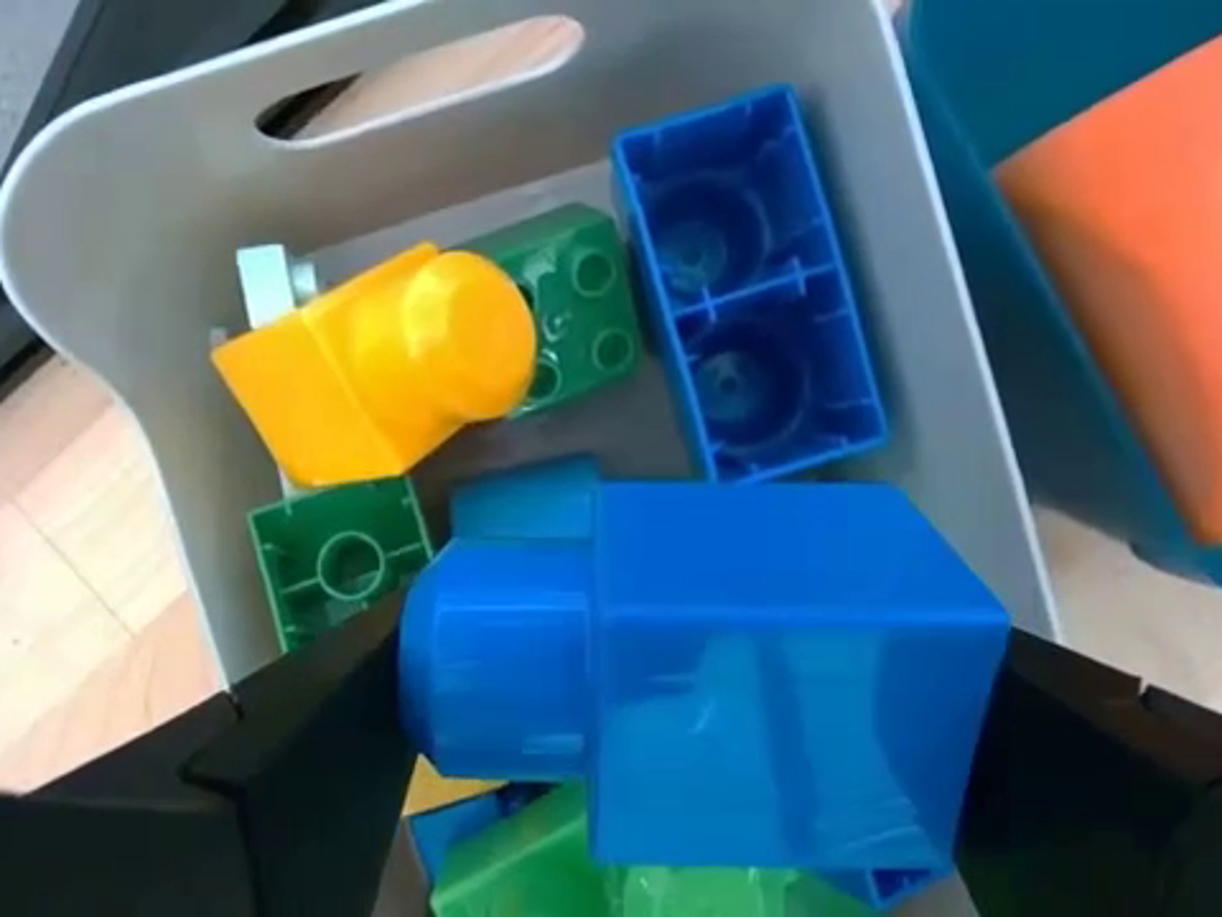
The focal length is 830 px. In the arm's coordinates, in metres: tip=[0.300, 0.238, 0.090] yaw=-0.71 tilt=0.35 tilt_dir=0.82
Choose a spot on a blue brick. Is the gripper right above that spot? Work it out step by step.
Blue brick: at (729, 668)
Spot straight below the gripper: (645, 611)
Gap right in the picture: about 0.005 m
Gap up in the picture: about 0.000 m
Picture right, in the arm's axes = (cos(yaw), sin(yaw)) = (cos(-0.71), sin(-0.71)) = (0.758, -0.652)
Picture up, in the arm's axes = (-sin(yaw), cos(yaw)) = (0.652, 0.758)
Move = gap right * picture right + gap up * picture up = 0.005 * (0.758, -0.652) + 0.000 * (0.652, 0.758) = (0.004, -0.003) m
Target = tip + move = (0.300, 0.238) + (0.004, -0.003) = (0.304, 0.235) m
Length of the move = sqrt(0.004^2 + (-0.003)^2) = 0.005 m
Lined up (within 0.02 m)? 0.005 < 0.02, so yes
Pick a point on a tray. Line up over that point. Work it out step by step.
Tray: at (80, 205)
Spot straight below the gripper: (645, 611)
Gap right in the picture: about -0.085 m
Gap up in the picture: about 0.061 m
Picture right, in the arm's axes = (cos(yaw), sin(yaw)) = (cos(-0.71), sin(-0.71)) = (0.758, -0.652)
Picture up, in the arm's axes = (-sin(yaw), cos(yaw)) = (0.652, 0.758)
Move = gap right * picture right + gap up * picture up = -0.085 * (0.758, -0.652) + 0.061 * (0.652, 0.758) = (-0.025, 0.102) m
Target = tip + move = (0.300, 0.238) + (-0.025, 0.102) = (0.275, 0.340) m
Length of the move = sqrt((-0.025)^2 + 0.102^2) = 0.105 m
Lined up before moving (within 0.02 m)? 0.105 >= 0.02, so no
